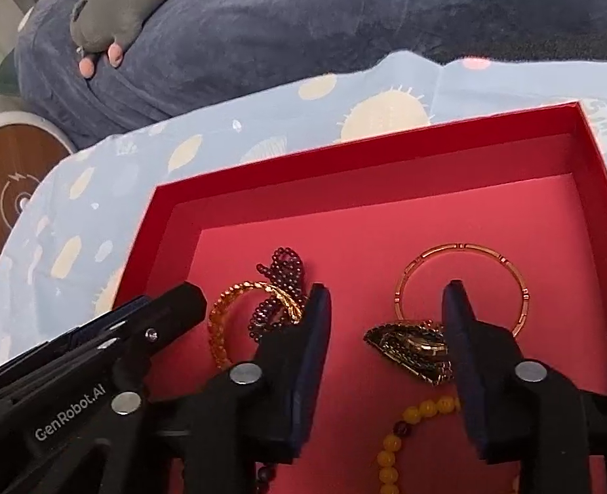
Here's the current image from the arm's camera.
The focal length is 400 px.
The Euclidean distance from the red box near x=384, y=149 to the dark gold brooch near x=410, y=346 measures 89 mm.
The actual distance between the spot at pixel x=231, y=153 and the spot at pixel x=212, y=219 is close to 77 mm.
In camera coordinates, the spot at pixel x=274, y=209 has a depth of 238 mm.
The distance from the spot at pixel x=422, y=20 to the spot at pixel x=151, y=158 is 489 mm.
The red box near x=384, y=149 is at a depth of 181 mm.
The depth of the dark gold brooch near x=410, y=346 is 159 mm.
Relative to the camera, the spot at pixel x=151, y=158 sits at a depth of 381 mm.
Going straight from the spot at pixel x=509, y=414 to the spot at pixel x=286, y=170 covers 165 mm.
